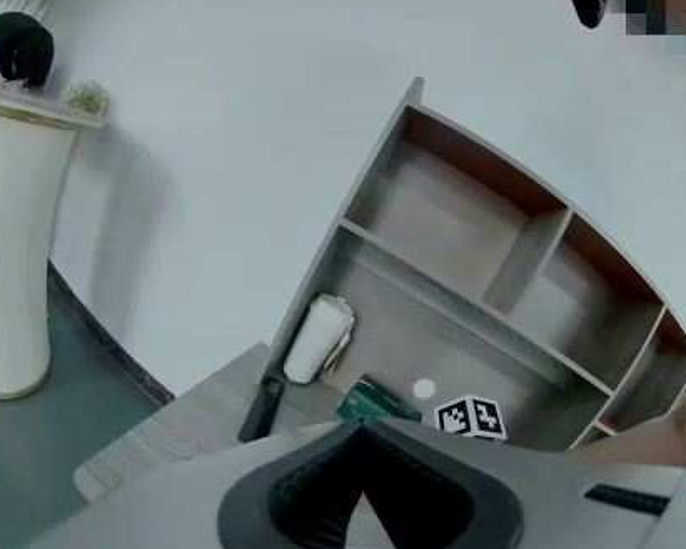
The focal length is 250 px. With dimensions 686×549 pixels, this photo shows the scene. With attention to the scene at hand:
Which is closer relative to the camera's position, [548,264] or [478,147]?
[478,147]

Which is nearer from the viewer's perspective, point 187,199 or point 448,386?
point 448,386

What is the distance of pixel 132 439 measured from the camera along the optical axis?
0.23 m

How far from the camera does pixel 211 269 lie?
0.60 meters

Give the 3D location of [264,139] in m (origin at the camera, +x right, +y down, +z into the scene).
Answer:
(-0.183, -0.319, 0.550)

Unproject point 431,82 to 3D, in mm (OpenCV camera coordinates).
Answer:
(185, -419, 464)

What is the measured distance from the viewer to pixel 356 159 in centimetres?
51.1

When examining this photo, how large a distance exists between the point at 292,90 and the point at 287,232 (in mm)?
342

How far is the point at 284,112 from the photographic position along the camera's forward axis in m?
0.54

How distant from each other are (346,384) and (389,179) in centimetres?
46.2

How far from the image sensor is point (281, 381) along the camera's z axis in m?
0.48

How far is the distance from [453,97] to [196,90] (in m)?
0.67

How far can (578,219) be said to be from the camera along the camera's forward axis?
1.062 ft

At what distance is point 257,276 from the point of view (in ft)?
1.89

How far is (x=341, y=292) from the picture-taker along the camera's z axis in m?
0.54

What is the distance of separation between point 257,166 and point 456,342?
0.59 meters

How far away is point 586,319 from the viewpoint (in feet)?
1.40

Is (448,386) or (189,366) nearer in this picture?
(448,386)

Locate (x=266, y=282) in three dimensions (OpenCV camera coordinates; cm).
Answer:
(-17.8, 1.8, 57.2)

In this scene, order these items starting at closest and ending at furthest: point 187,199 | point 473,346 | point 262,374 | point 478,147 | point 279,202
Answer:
1. point 478,147
2. point 262,374
3. point 473,346
4. point 279,202
5. point 187,199

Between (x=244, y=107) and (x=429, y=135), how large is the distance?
453mm

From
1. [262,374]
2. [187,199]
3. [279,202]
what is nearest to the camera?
[262,374]

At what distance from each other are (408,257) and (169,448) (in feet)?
1.42
